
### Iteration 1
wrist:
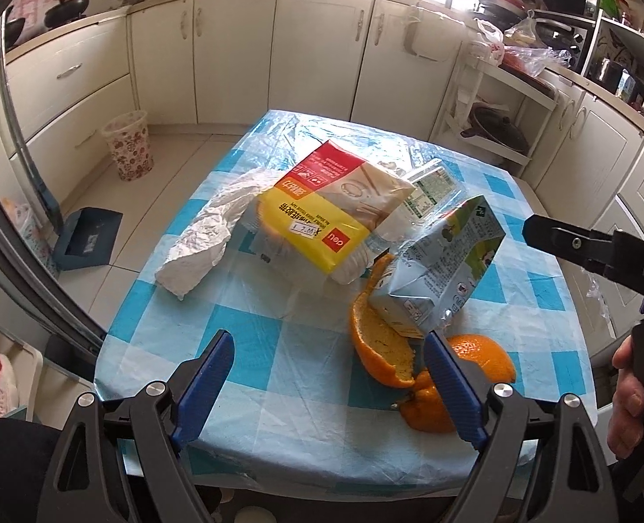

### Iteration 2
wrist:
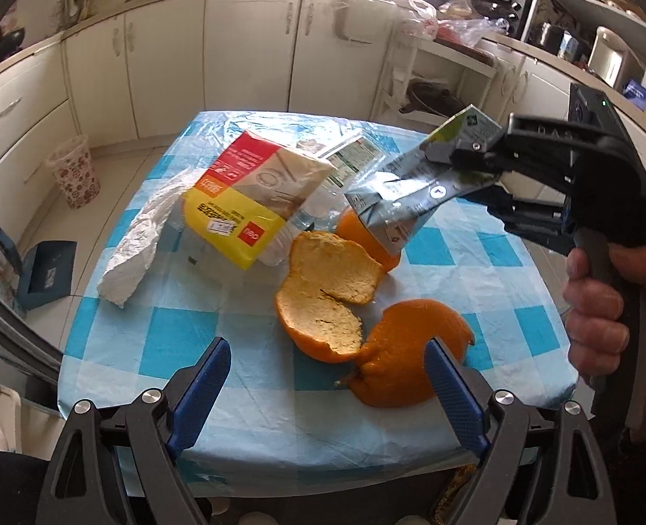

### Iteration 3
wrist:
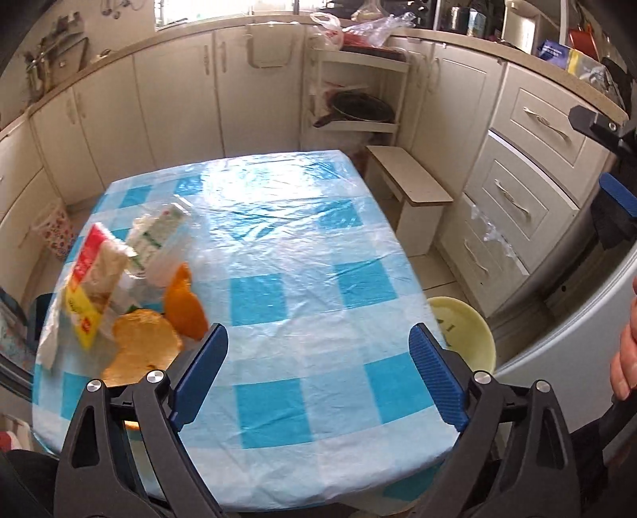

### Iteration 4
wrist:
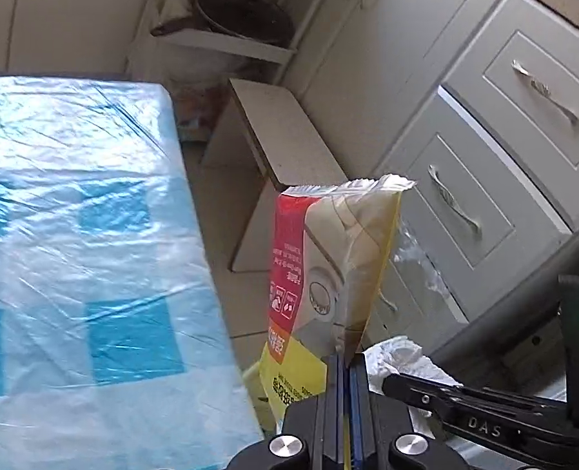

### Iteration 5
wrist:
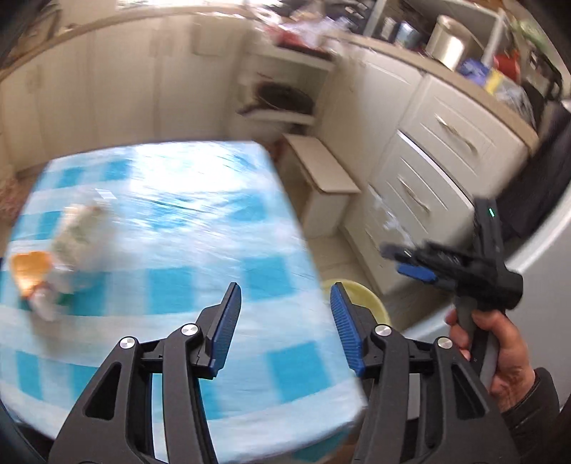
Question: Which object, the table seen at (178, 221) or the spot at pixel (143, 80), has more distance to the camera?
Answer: The spot at pixel (143, 80).

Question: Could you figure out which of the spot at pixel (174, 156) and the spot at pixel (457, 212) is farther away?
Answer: The spot at pixel (457, 212).

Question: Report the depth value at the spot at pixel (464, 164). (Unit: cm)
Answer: 38.3 cm.

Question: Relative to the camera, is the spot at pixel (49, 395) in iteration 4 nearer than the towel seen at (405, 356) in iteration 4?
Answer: Yes.

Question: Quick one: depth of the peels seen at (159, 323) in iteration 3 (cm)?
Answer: 18.4 cm.

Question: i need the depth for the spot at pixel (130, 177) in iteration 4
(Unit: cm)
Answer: 30.8 cm.

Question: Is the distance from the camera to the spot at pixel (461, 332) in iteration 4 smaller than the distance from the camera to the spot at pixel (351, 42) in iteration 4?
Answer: Yes.

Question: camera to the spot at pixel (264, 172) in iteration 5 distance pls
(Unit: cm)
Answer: 37.4 cm.

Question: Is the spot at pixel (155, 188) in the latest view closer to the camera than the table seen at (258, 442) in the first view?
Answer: No.

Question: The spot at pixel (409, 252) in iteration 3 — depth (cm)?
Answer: 83.6 cm.

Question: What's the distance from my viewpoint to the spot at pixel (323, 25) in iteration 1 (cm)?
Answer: 74.8 cm.

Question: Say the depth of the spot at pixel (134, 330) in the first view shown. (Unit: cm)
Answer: 17.1 cm.

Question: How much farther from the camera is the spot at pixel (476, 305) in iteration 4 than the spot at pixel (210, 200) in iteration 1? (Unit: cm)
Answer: 29.6 cm.

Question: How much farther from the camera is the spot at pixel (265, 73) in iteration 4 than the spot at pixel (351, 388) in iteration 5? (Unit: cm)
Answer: 83.0 cm.

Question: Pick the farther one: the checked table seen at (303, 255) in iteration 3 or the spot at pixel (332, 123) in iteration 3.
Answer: The spot at pixel (332, 123) in iteration 3.

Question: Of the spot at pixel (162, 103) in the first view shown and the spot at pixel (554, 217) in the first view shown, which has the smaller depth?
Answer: The spot at pixel (554, 217) in the first view shown.

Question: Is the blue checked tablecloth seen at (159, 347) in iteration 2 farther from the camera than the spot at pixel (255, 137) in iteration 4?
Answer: No.

